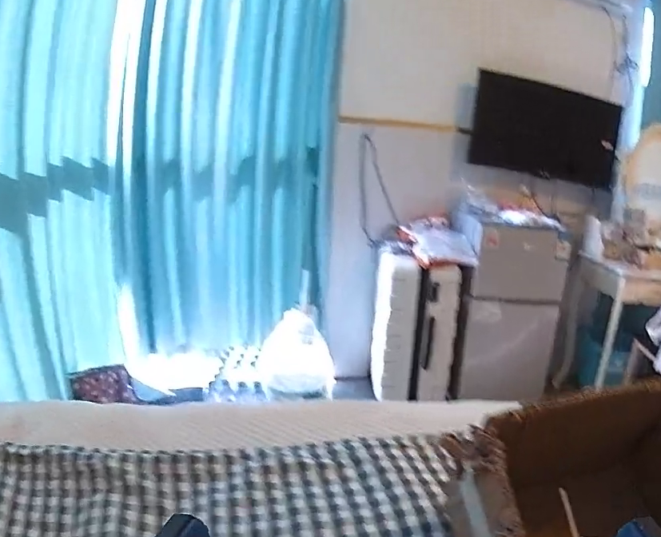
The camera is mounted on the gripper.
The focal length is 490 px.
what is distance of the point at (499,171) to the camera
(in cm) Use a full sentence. In camera coordinates, the point at (499,171) has a depth of 210.8 centimetres.
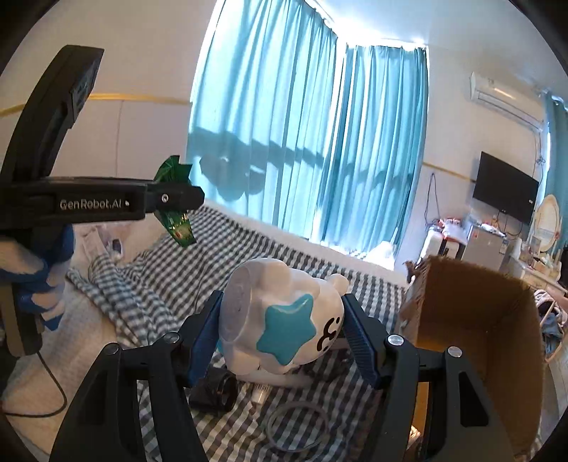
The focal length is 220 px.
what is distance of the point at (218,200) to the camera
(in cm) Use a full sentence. In camera coordinates, the point at (218,200) has a depth of 123.3 centimetres.
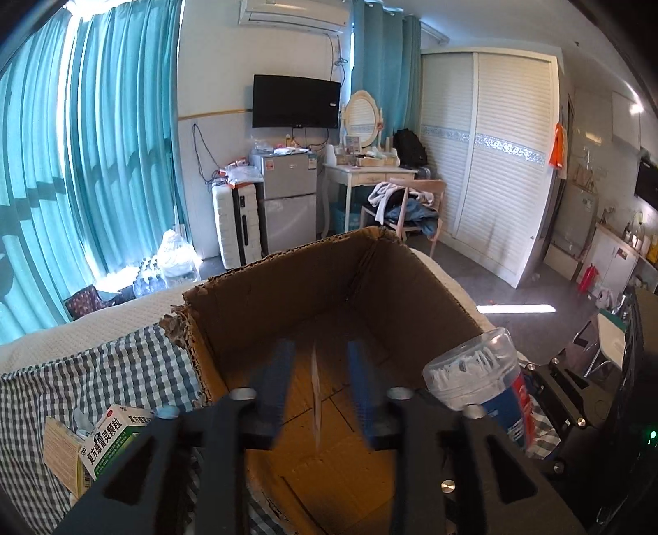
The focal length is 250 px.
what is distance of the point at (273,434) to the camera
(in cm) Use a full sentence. In camera coordinates, the point at (273,434) has a depth of 6.7 centimetres.
